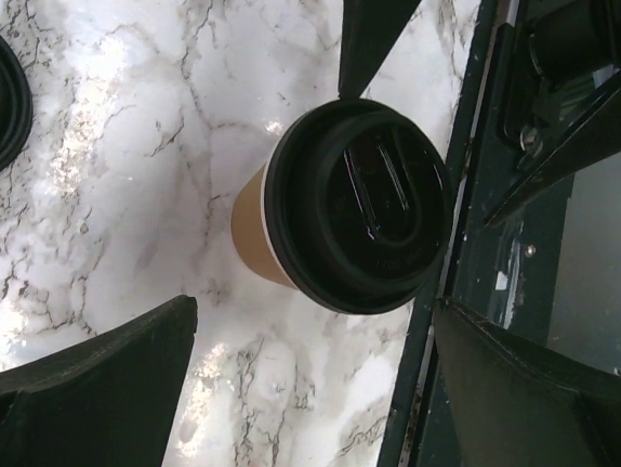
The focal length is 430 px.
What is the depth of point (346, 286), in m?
0.157
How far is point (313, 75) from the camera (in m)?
0.278
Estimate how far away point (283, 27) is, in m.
0.268
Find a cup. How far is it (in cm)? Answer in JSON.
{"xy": [344, 221], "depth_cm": 15.5}
